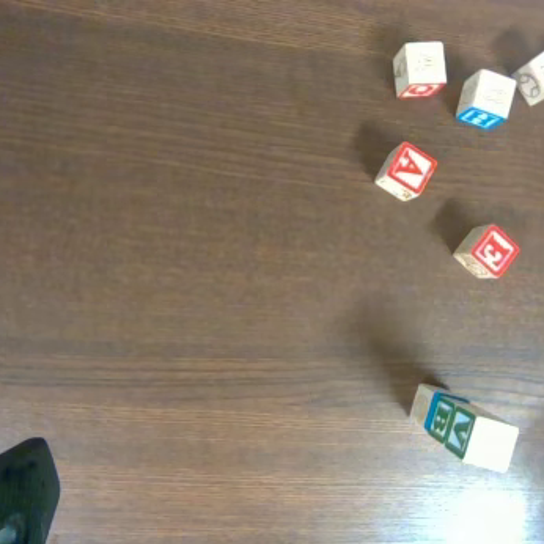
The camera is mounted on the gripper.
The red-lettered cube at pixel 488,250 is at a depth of 383 mm.
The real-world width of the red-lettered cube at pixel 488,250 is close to 39 mm.
